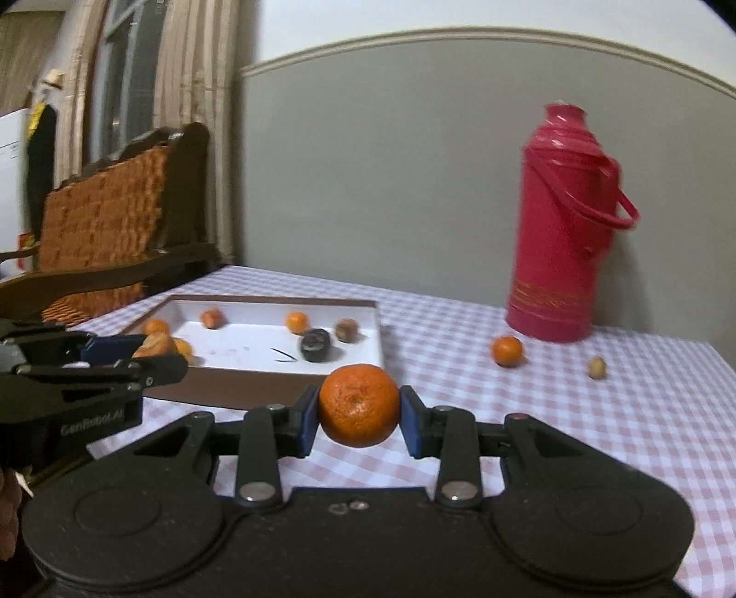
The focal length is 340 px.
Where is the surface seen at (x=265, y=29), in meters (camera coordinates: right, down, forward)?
(-0.264, -0.779, 0.683)

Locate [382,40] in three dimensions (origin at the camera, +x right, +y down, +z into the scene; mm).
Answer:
(44, -577, 562)

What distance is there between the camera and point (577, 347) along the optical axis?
1.461 ft

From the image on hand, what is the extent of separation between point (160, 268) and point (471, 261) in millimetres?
671

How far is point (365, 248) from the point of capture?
0.734 m

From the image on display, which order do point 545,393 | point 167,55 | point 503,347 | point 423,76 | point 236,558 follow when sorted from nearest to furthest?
point 236,558 < point 545,393 < point 503,347 < point 423,76 < point 167,55

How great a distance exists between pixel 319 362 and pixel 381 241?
381 mm

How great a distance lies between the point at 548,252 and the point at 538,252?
1.6cm

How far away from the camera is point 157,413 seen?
0.952 feet

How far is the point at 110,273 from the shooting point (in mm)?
559

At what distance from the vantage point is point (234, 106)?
30.43 inches

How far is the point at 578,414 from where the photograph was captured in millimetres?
299

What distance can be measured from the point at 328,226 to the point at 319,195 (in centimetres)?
7.4

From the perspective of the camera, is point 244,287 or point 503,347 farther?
point 244,287

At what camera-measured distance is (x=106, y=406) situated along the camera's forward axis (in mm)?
109

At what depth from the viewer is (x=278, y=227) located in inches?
32.35

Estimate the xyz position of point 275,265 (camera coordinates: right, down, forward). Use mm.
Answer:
(-221, -117, 861)

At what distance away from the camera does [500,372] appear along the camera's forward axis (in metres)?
0.389

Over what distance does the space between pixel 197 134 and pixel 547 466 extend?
0.944m

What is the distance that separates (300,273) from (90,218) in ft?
2.926

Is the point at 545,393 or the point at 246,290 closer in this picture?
the point at 545,393

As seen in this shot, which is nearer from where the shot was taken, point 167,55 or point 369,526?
point 369,526

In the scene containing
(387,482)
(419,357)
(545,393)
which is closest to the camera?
(387,482)
